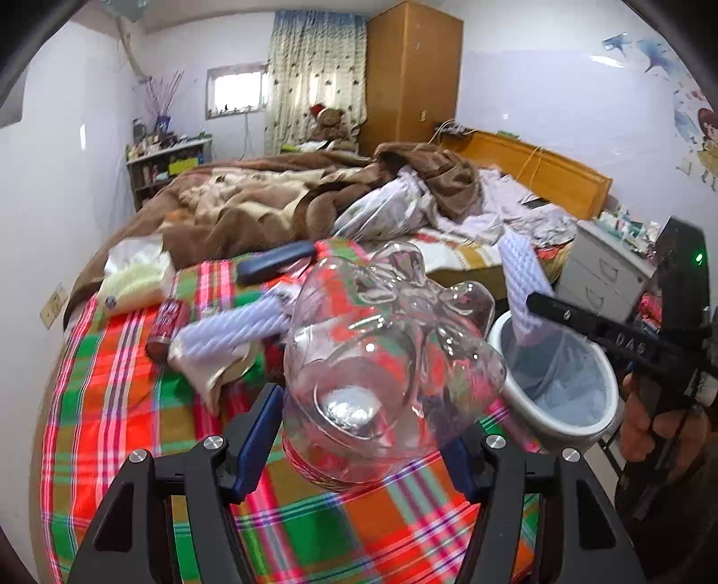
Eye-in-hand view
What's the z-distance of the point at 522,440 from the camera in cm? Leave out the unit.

23.4

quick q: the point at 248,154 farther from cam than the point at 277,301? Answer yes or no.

Yes.

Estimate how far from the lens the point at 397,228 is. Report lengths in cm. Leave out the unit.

78.2

